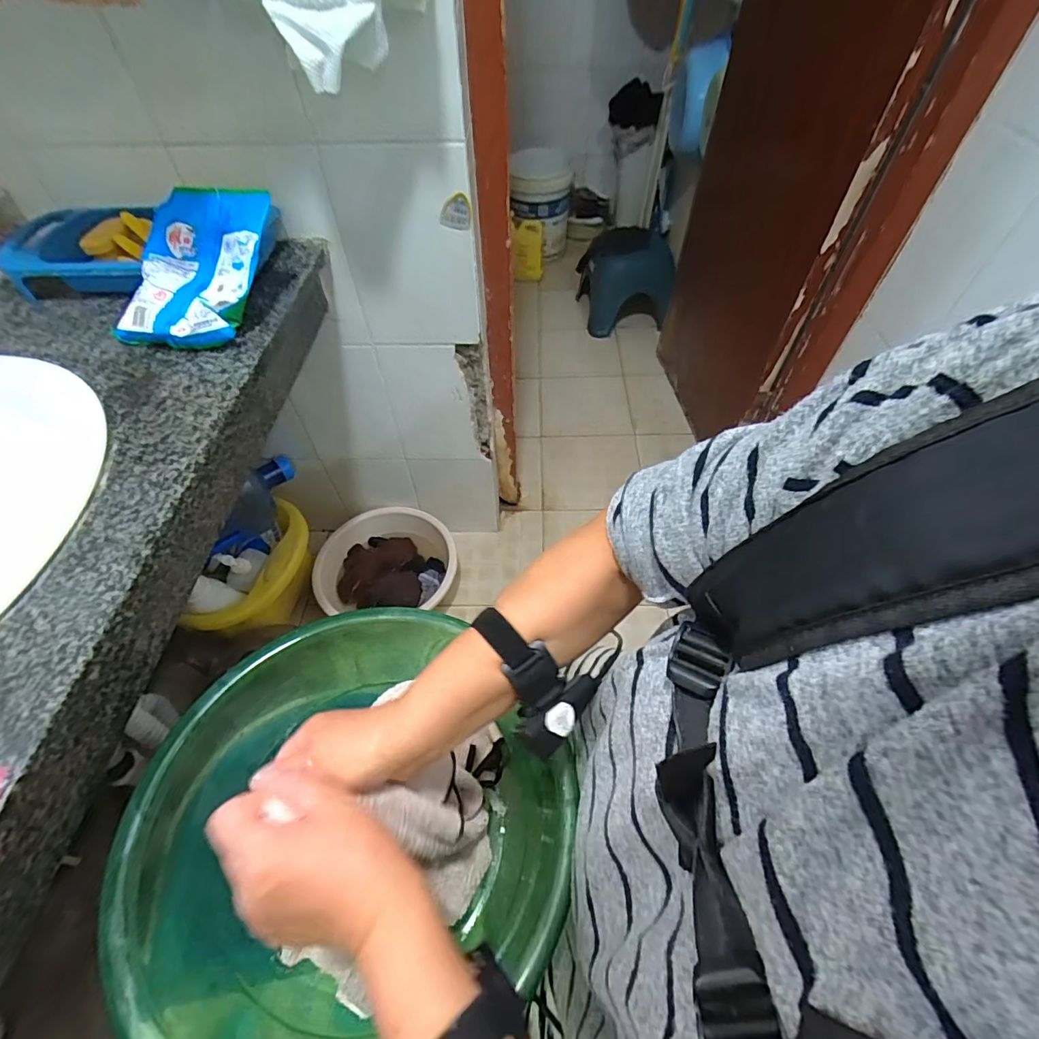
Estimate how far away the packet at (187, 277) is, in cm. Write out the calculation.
Opposite edges: (228, 189), (175, 348)
Actual span ≈ 20.0 cm
Apparent span = sqrt((228 - 175)^2 + (348 - 189)^2) = 168 px
Focal length ≈ 480 px
Depth = focal length * actual span / apparent span = 480 * 20.0 / 168 = 57.1 cm
